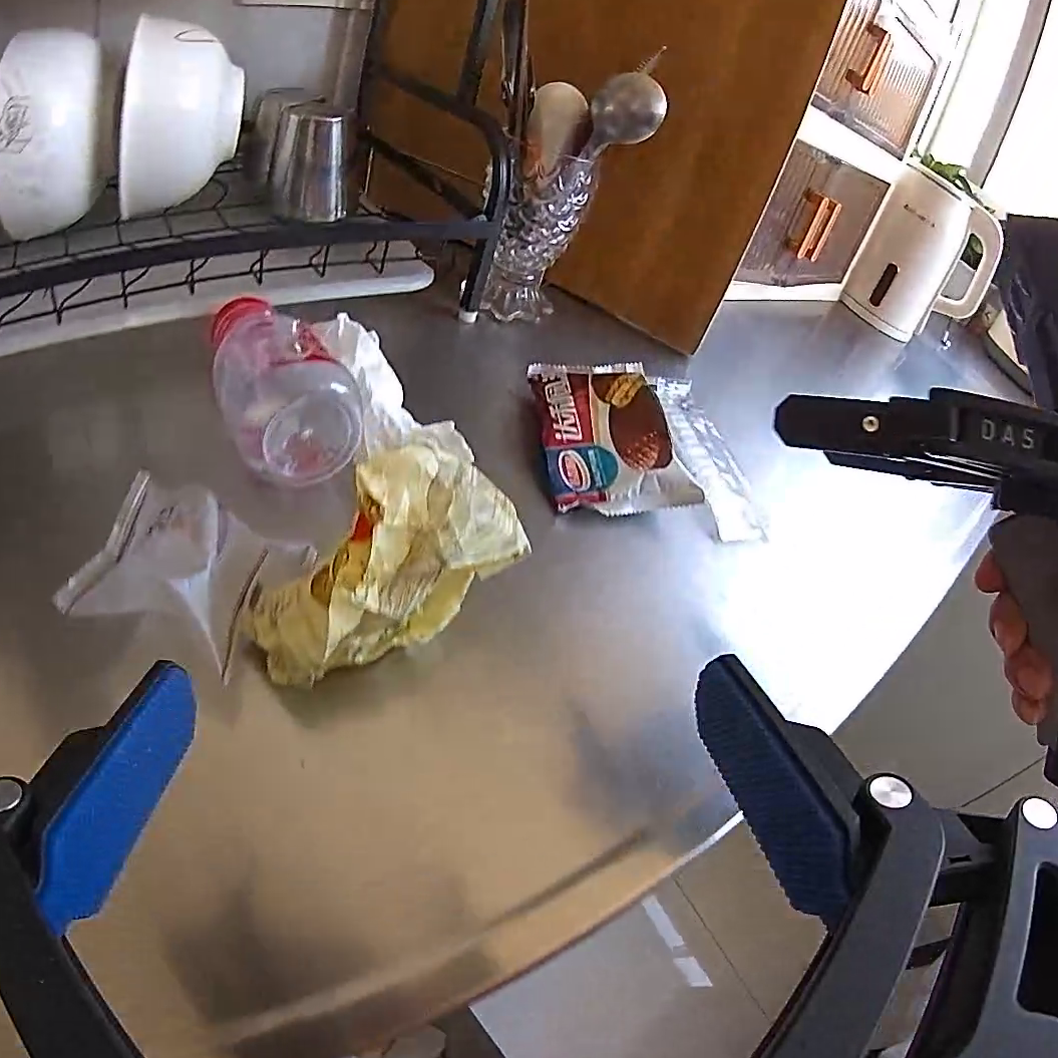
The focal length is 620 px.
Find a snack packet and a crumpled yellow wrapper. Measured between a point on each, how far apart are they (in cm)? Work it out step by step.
Snack packet: at (605, 442), depth ≈ 31.5 cm
Crumpled yellow wrapper: at (394, 563), depth ≈ 20.2 cm
Difference across the image ≈ 11.0 cm
Depth difference = 31.5 - 20.2 = 11.3 cm
Straight-line distance = √(difference across the image² + depth difference²) = √(11.0² + 11.3²) = 15.8 cm
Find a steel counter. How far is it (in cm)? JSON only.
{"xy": [449, 828], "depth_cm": 18.7}
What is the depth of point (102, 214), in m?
0.362
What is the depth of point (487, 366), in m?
0.380
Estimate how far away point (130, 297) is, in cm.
29.8
